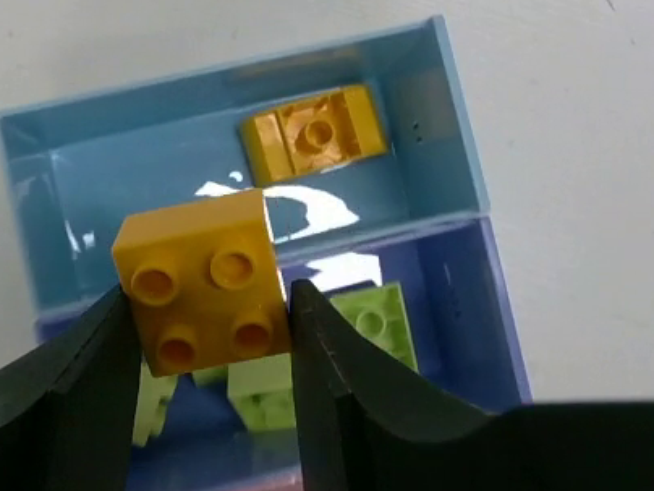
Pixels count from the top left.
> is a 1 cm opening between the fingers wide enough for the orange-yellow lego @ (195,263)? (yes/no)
No
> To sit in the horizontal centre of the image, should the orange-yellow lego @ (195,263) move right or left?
Right
